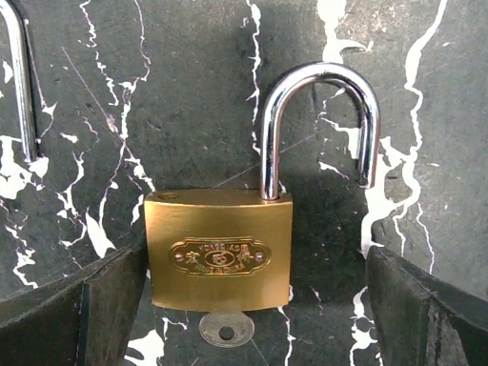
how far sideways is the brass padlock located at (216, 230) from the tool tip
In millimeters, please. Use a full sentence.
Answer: I need to move sideways to line up with the brass padlock located at (216, 230), and the move is 11 millimeters left.
